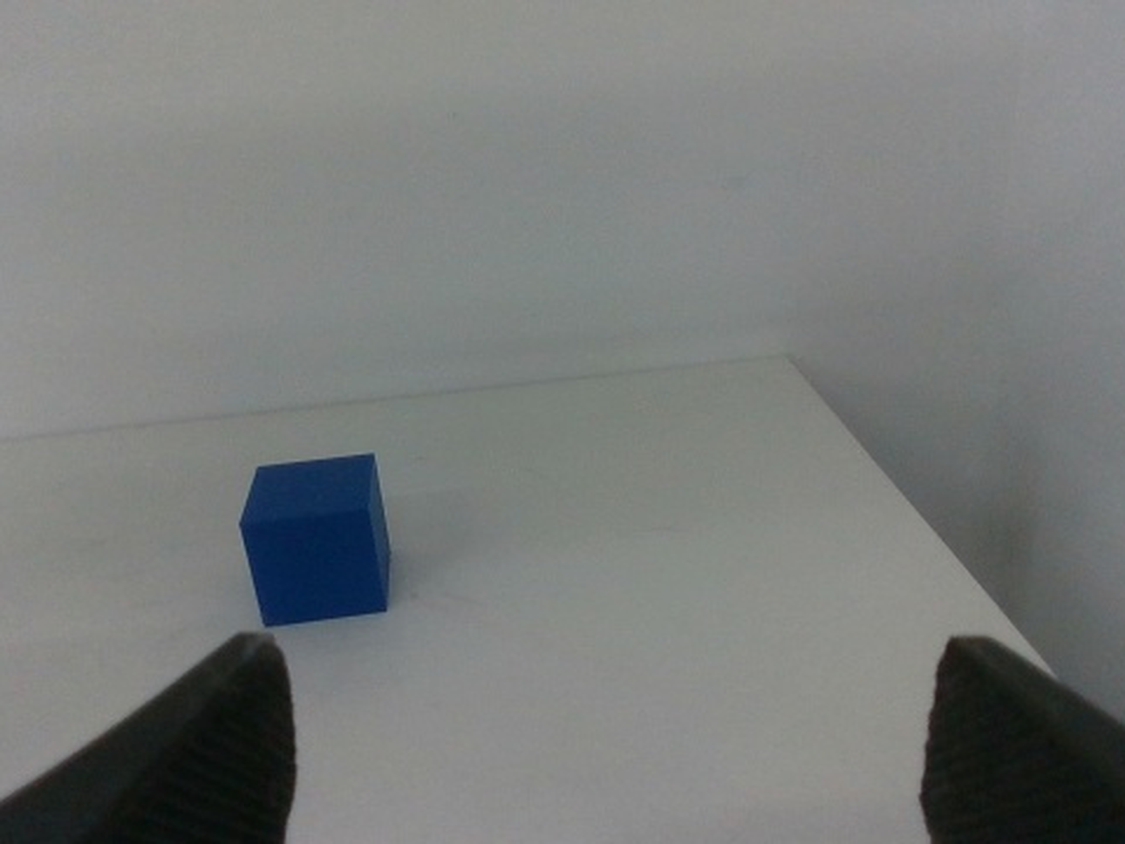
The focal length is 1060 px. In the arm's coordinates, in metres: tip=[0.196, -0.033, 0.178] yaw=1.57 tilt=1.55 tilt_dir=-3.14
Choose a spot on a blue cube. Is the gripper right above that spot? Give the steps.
Blue cube: at (317, 540)
Where the gripper would land: below the image
Offset right in the image ≈ -0.114 m
Offset up in the image ≈ 0.286 m
Image right, in the arm's axes = (cos(yaw), sin(yaw)) = (cos(1.57), sin(1.57)) = (0.001, 1.000)
Image up, in the arm's axes = (-sin(yaw), cos(yaw)) = (-1.000, 0.001)
Move = offset right * image right + offset up * image up = -0.114 * (0.001, 1.000) + 0.286 * (-1.000, 0.001) = (-0.286, -0.114) m
Goal = tip + move = (0.196, -0.033) + (-0.286, -0.114) = (-0.090, -0.147) m
Length of the move = sqrt((-0.286)^2 + (-0.114)^2) = 0.308 m
Lined up (within 0.02 m)? 0.308 >= 0.02, so no
